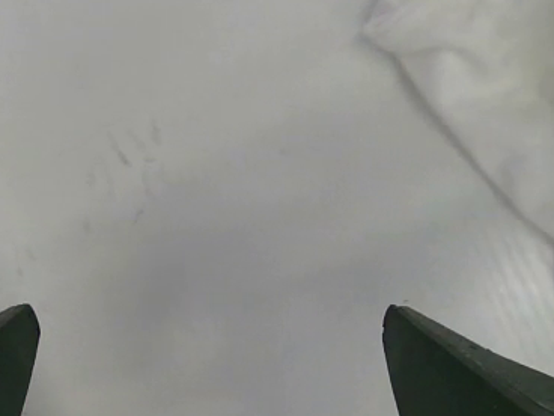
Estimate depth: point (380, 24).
10.2 in.
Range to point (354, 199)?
10.1 in.
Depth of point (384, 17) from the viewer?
10.2 in.
